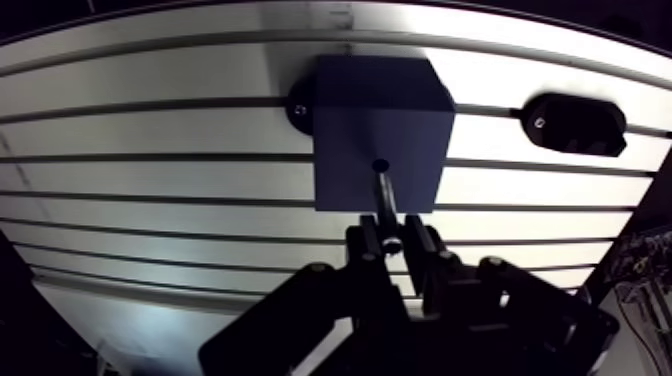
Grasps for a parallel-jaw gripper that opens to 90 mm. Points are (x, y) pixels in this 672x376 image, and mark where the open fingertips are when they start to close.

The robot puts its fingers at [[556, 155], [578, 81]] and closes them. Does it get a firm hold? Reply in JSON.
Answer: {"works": true}

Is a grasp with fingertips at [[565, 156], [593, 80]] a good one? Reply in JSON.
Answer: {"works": true}

